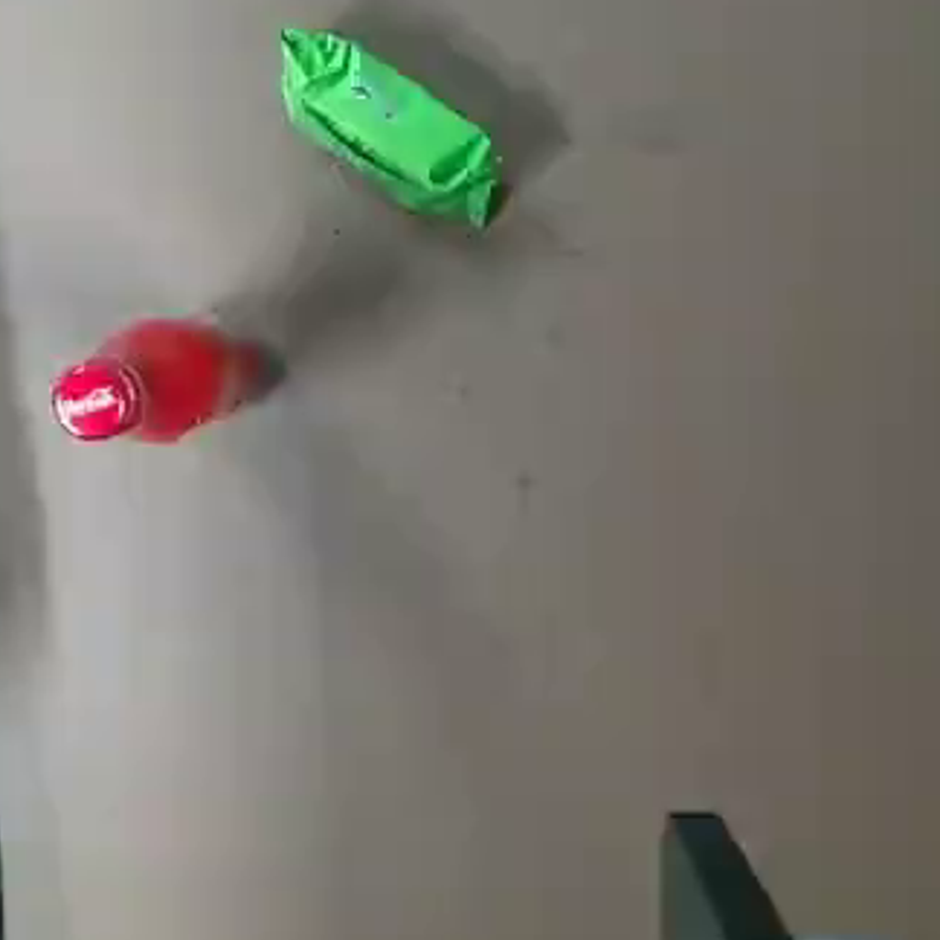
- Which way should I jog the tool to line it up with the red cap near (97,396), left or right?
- Left.
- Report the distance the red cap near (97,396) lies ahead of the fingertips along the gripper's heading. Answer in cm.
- 24.0 cm.
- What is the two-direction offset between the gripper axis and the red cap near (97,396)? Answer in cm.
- Left: 9.8 cm; up: 3.8 cm.
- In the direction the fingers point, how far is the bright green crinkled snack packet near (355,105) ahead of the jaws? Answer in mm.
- 367 mm.
